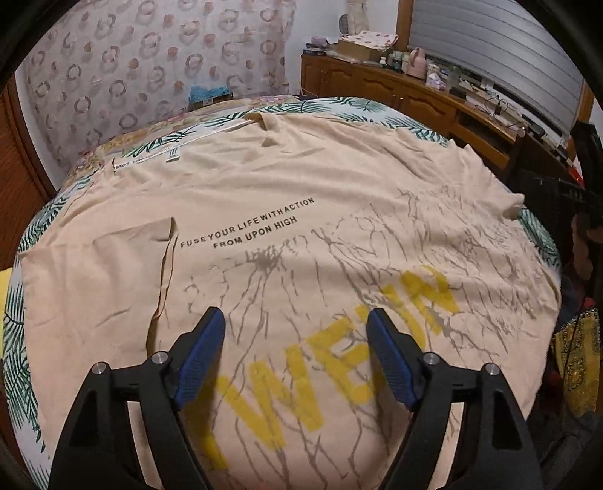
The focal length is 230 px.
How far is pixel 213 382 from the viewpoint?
0.327 feet

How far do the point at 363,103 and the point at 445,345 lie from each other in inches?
16.67

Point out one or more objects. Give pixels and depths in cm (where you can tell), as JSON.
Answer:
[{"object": "patterned curtain", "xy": [151, 68]}, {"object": "peach T-shirt", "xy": [302, 189], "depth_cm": 18.6}]

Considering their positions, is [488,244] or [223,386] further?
[488,244]

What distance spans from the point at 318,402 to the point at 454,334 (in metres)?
0.093

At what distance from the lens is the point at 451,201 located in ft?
0.614

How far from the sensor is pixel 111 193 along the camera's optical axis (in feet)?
0.609

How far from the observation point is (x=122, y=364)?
0.097m

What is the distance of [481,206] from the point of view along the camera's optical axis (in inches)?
7.36

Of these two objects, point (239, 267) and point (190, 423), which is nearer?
point (190, 423)

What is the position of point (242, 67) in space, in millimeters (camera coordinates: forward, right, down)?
(1448, -443, -1561)

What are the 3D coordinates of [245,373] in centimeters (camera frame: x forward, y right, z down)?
(10.4, -2.5, 6.0)

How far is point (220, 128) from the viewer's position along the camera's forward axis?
26.5cm

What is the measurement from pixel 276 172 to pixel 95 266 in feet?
0.580

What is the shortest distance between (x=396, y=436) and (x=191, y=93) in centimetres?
213.7

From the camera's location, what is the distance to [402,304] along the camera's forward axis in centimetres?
12.7

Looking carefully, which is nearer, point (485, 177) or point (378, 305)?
point (378, 305)

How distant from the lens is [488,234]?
161 mm
